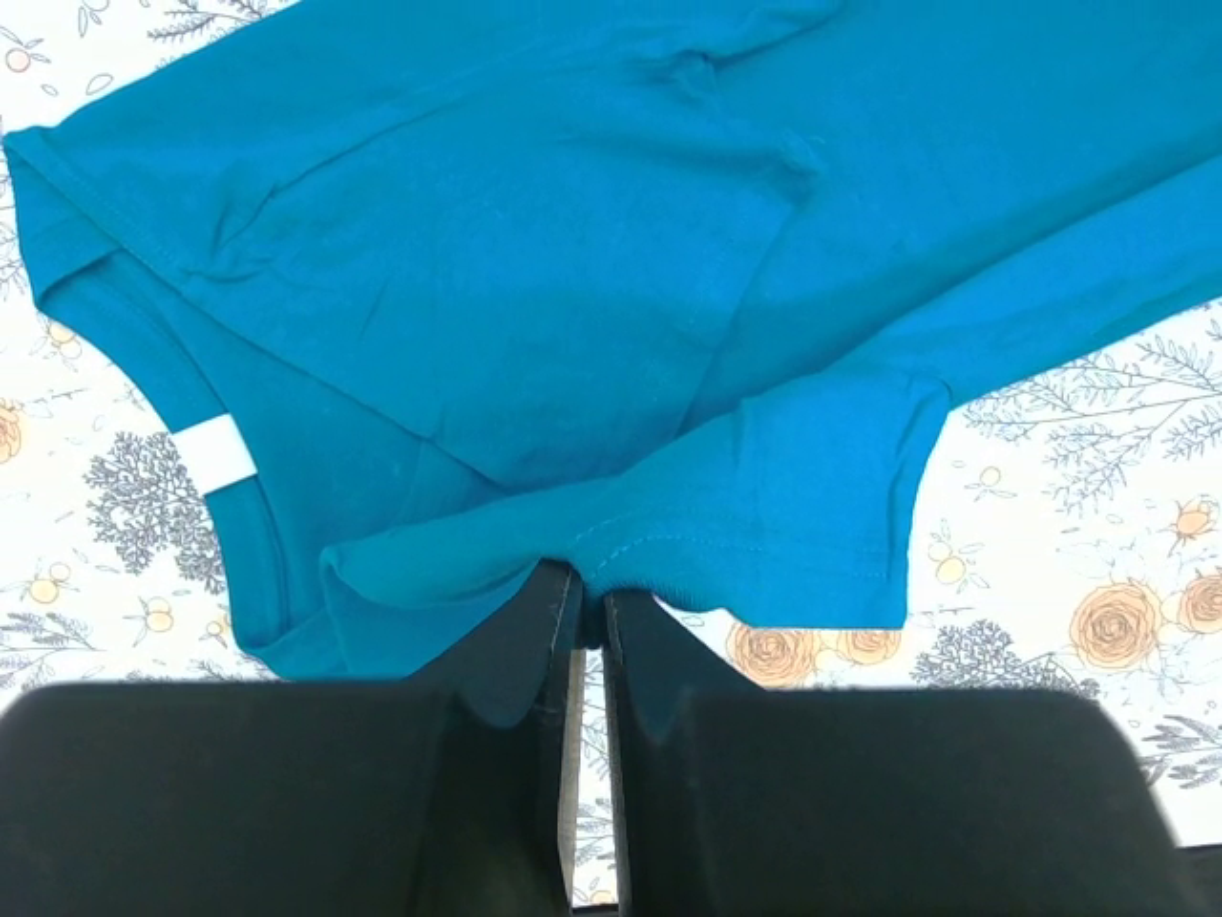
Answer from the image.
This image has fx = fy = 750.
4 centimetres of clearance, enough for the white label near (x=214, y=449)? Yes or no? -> Yes.
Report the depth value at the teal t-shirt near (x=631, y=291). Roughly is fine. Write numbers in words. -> Twenty-nine centimetres.
